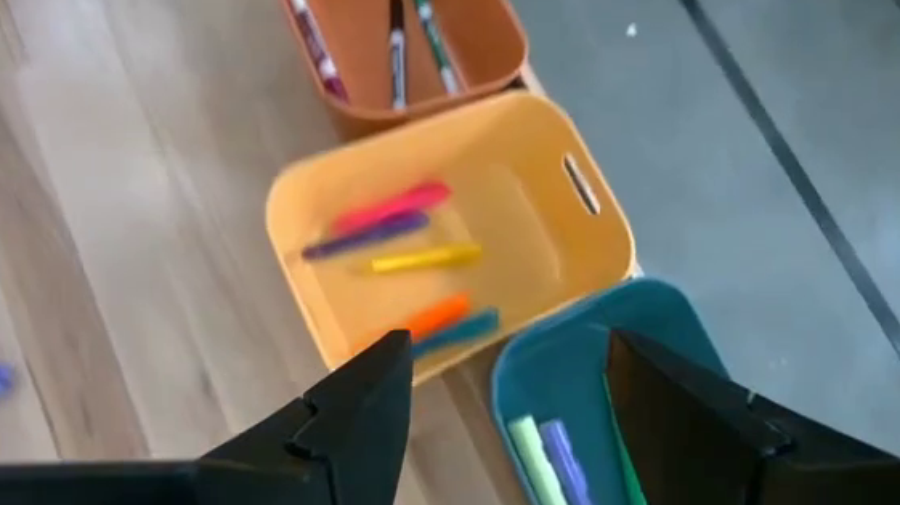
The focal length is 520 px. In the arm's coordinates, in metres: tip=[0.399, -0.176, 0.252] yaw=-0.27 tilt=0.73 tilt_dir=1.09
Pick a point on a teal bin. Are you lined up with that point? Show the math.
Teal bin: pixel (547, 372)
Where the gripper would land if lowered vertically: (409, 416)
Offset right in the image: about 0.098 m
Offset up in the image: about 0.031 m
Image right, in the arm's axes = (cos(yaw), sin(yaw)) = (cos(-0.27), sin(-0.27)) = (0.964, -0.267)
Image up, in the arm's axes = (-sin(yaw), cos(yaw)) = (0.267, 0.964)
Move = offset right * image right + offset up * image up = 0.098 * (0.964, -0.267) + 0.031 * (0.267, 0.964) = (0.103, 0.004) m
Goal = tip + move = (0.399, -0.176) + (0.103, 0.004) = (0.502, -0.172) m
Distance to move = sqrt(0.103^2 + 0.004^2) = 0.103 m
Lined up (within 0.02 m)? 0.103 >= 0.02, so no
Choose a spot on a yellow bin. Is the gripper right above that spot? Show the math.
Yellow bin: pixel (530, 206)
Where the gripper would land if lowered vertically: (409, 416)
Offset right in the image: about 0.086 m
Offset up in the image: about 0.158 m
Image right, in the arm's axes = (cos(yaw), sin(yaw)) = (cos(-0.27), sin(-0.27)) = (0.964, -0.267)
Image up, in the arm's axes = (-sin(yaw), cos(yaw)) = (0.267, 0.964)
Move = offset right * image right + offset up * image up = 0.086 * (0.964, -0.267) + 0.158 * (0.267, 0.964) = (0.125, 0.129) m
Goal = tip + move = (0.399, -0.176) + (0.125, 0.129) = (0.524, -0.047) m
Distance to move = sqrt(0.125^2 + 0.129^2) = 0.180 m
Lined up (within 0.02 m)? 0.180 >= 0.02, so no
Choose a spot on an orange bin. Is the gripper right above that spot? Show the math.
Orange bin: pixel (477, 2)
Where the gripper would land if lowered vertically: (409, 416)
Offset right in the image: about 0.032 m
Offset up in the image: about 0.292 m
Image right, in the arm's axes = (cos(yaw), sin(yaw)) = (cos(-0.27), sin(-0.27)) = (0.964, -0.267)
Image up, in the arm's axes = (-sin(yaw), cos(yaw)) = (0.267, 0.964)
Move = offset right * image right + offset up * image up = 0.032 * (0.964, -0.267) + 0.292 * (0.267, 0.964) = (0.109, 0.273) m
Goal = tip + move = (0.399, -0.176) + (0.109, 0.273) = (0.508, 0.097) m
Distance to move = sqrt(0.109^2 + 0.273^2) = 0.294 m
Lined up (within 0.02 m)? 0.294 >= 0.02, so no
